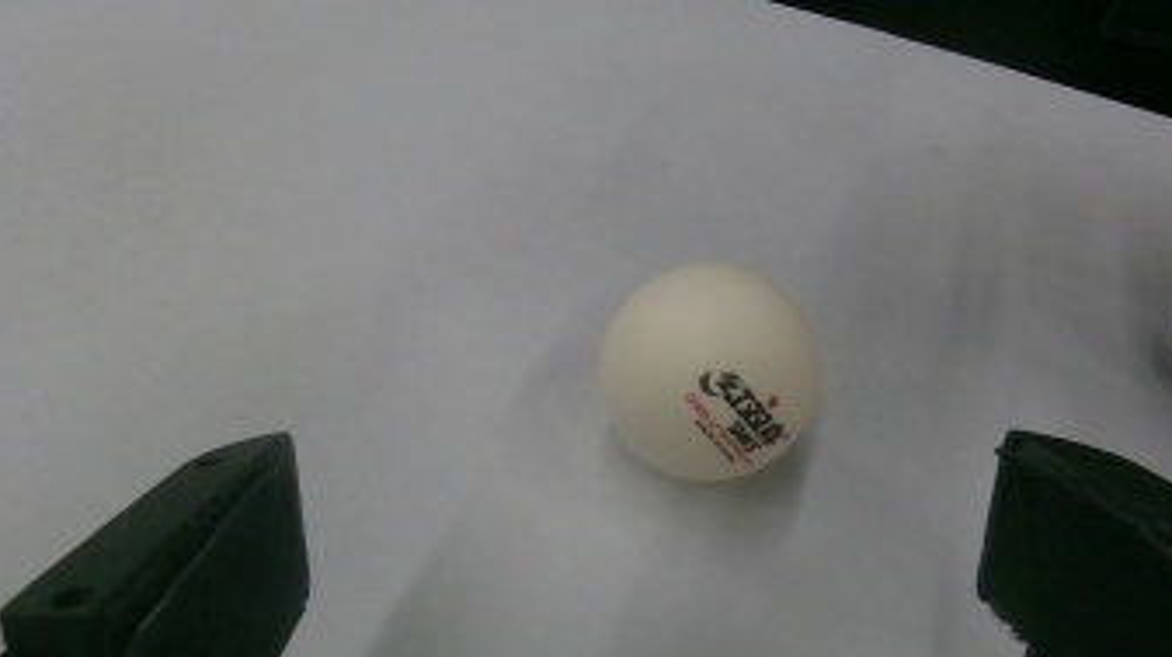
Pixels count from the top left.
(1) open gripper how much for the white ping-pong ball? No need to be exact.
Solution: 0.04 m
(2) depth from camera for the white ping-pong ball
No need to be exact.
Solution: 0.12 m
